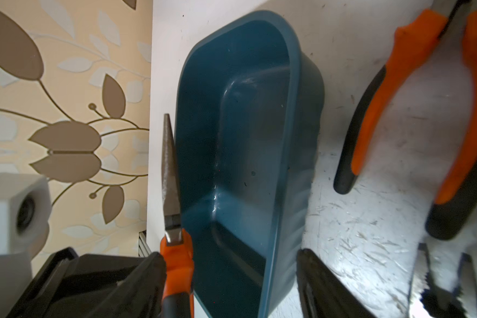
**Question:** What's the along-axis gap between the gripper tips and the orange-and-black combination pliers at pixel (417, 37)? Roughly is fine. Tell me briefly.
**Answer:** About 55 millimeters, forward only.

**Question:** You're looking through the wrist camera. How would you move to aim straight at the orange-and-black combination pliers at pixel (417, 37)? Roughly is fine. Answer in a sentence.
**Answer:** The offset is 102 millimeters to the right and 99 millimeters up.

